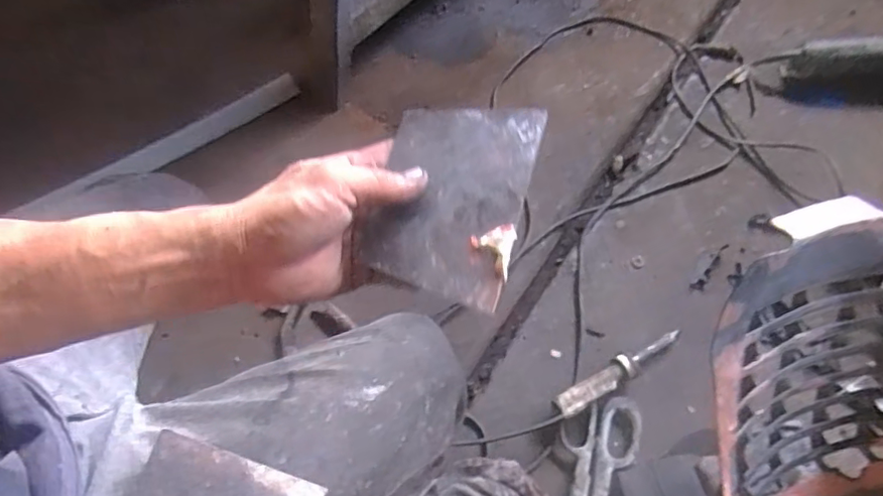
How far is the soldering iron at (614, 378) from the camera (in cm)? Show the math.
Opposite edges: (558, 410), (679, 330)
True span across the line of sight ≈ 17.1 cm
Span in pixels = √((679 − 558)² + (410 − 330)²) = 145 px
Focal length ≈ 570 px
Depth = focal length × true span ÷ span in pixels = 570 × 17.1 ÷ 145 = 67.2 cm
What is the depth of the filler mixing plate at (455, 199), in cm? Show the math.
Opposite edges: (533, 107), (466, 306)
True span across the line of sight ≈ 12.2 cm
Span in pixels = √((533 − 466)² + (306 − 107)²) = 210 px
Depth = focal length × true span ÷ span in pixels = 570 × 12.2 ÷ 210 = 33.1 cm
